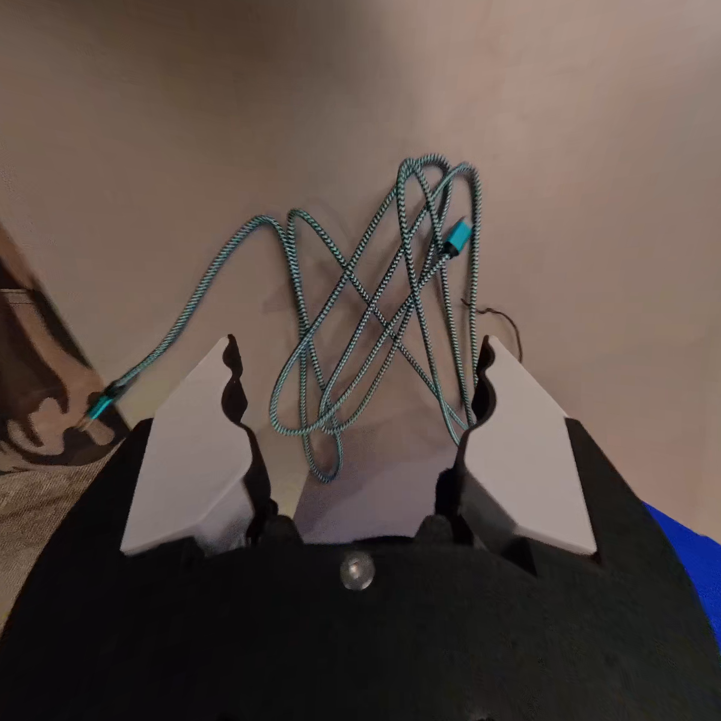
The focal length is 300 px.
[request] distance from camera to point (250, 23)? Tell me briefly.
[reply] Point (250, 23) sits about 5.3 inches away.
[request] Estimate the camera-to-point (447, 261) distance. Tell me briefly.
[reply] Maybe 6.9 inches.
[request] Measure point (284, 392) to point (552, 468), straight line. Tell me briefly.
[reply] Estimated: 5.8 inches.
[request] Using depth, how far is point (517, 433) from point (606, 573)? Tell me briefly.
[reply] Just about 1.3 inches.
